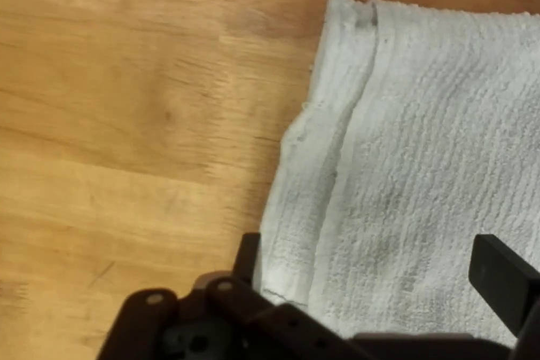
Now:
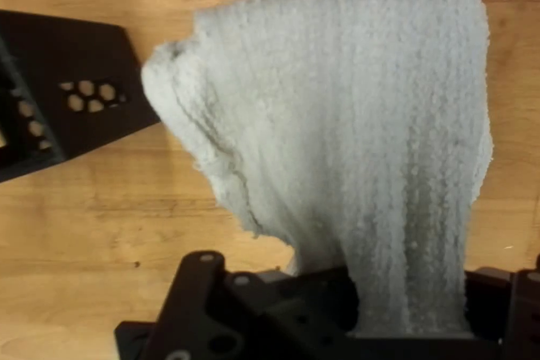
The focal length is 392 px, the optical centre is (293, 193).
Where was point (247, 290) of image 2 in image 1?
on the gripper
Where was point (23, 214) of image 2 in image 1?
out of view
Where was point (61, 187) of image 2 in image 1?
out of view
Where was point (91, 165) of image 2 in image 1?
out of view
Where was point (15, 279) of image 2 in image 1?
out of view
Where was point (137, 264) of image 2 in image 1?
out of view
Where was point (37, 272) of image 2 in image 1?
out of view
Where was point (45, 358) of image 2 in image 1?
out of view
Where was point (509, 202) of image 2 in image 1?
hidden
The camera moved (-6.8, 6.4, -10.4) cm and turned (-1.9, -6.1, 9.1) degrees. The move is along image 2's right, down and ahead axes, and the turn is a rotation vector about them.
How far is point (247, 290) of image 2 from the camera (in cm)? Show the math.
In image 1: it moves with the camera, so can't triangulate
Depth ≈ 10.9 cm
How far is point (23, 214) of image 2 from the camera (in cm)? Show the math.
In image 1: out of view, so can't triangulate
Depth ≈ 37.9 cm
